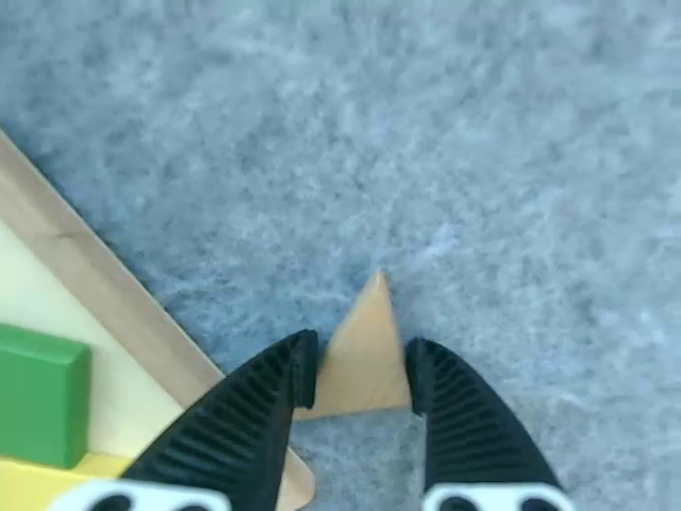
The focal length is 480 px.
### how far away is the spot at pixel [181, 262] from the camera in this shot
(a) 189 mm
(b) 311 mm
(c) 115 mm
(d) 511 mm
c

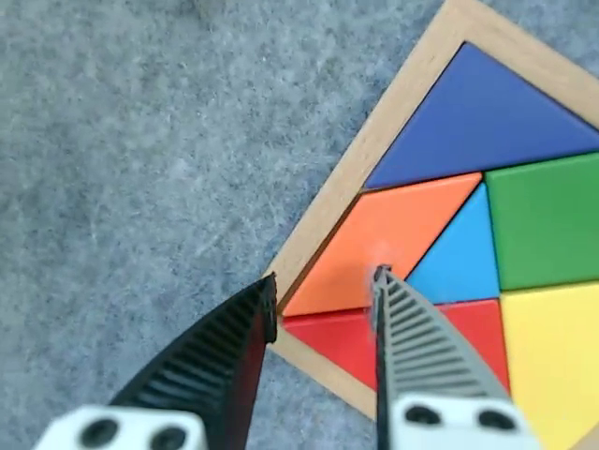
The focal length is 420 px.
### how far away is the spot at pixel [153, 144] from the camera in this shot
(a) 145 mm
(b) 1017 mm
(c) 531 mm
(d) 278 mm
a

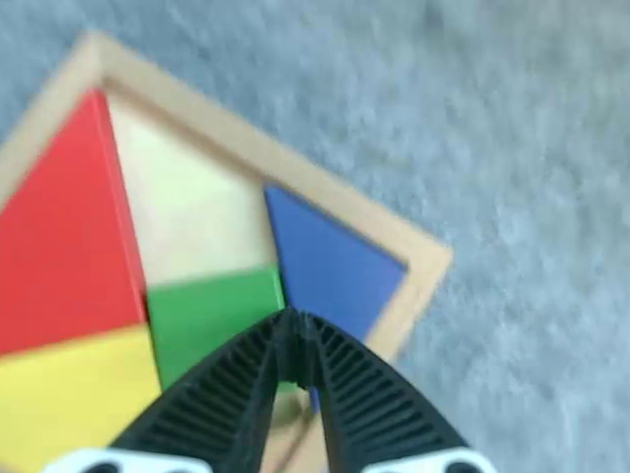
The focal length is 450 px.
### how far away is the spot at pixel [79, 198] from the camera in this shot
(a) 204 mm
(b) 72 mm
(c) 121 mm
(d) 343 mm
c

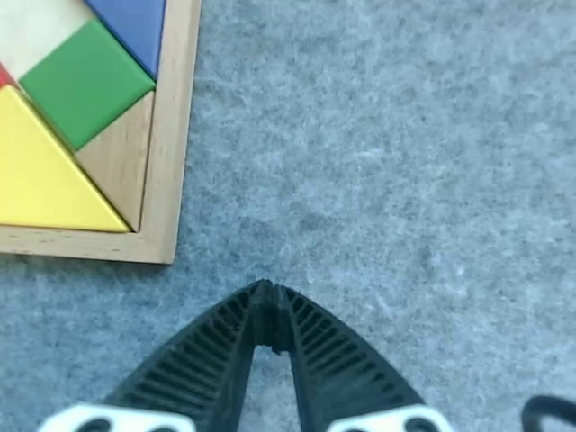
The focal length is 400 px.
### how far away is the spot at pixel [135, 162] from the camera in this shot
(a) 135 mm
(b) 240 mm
a

